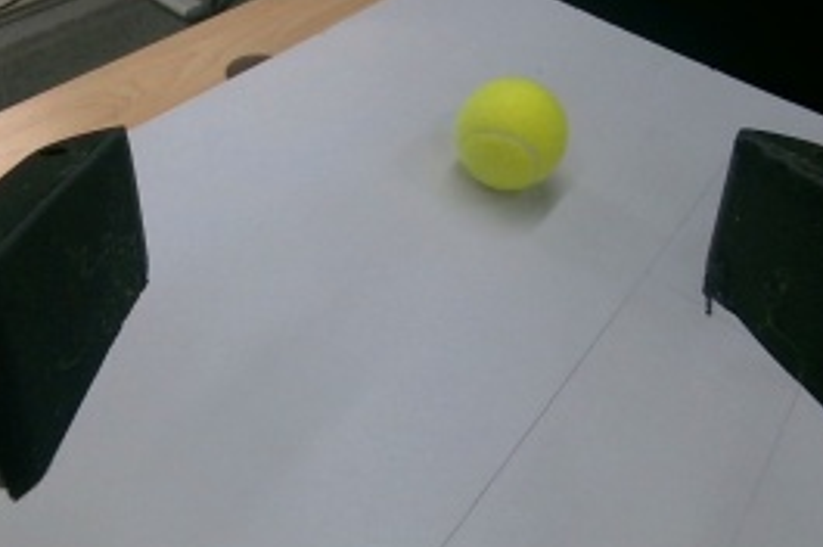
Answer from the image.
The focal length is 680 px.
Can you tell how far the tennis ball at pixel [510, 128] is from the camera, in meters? Around 0.378 meters
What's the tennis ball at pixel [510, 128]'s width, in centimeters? Around 6.4 centimeters
